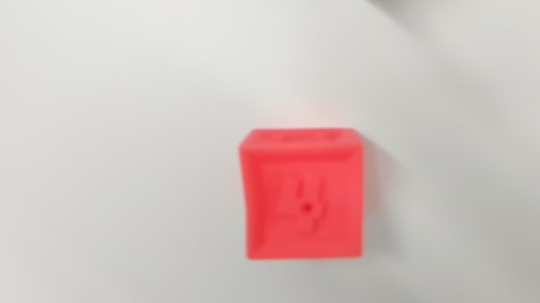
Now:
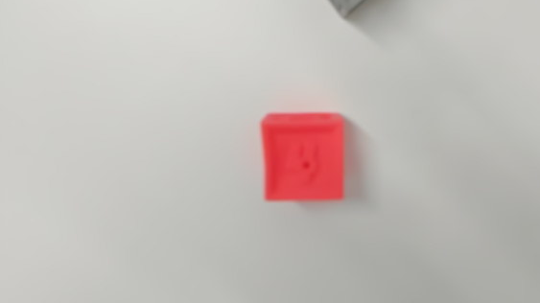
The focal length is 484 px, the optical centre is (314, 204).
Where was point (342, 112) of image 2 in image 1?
[358, 128]
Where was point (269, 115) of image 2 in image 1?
[253, 133]
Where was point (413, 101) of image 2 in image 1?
[457, 111]
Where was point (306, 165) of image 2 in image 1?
[307, 208]
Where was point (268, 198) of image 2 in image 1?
[251, 256]
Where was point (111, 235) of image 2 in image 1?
[39, 297]
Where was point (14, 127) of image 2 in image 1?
out of view
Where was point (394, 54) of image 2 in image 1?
[431, 45]
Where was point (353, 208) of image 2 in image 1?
[371, 259]
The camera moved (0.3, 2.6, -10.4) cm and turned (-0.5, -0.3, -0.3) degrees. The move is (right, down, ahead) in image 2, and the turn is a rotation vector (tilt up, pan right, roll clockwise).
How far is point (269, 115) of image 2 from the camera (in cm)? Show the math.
In image 1: (253, 133)
Lens distortion: small
Without the rotation = (253, 133) rotated by (0.5, 0.3, 0.3) degrees = (256, 128)
Disparity in x = 256 - 269 = -13 px
Pixels from centre = 256 - 314 = -58 px
Depth = (focal length × move right - pixels from centre × move ahead) / disparity = (484 × 0.3 - (-58) × (-10.4)) / (-13) = (145.2 - 603.2) / (-13) = -458 / (-13) = 35.2 cm
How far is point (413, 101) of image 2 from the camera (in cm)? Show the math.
In image 1: (457, 111)
Lens distortion: small
Without the rotation = (457, 111) rotated by (0.5, 0.3, 0.3) degrees = (461, 107)
Disparity in x = 461 - 413 = 48 px
Pixels from centre = 461 - 314 = 147 px
Depth = (focal length × move right - pixels from centre × move ahead) / disparity = (484 × 0.3 - 147 × (-10.4)) / 48 = (145.2 - (-1528.8)) / 48 = 1674 / 48 = 34.9 cm
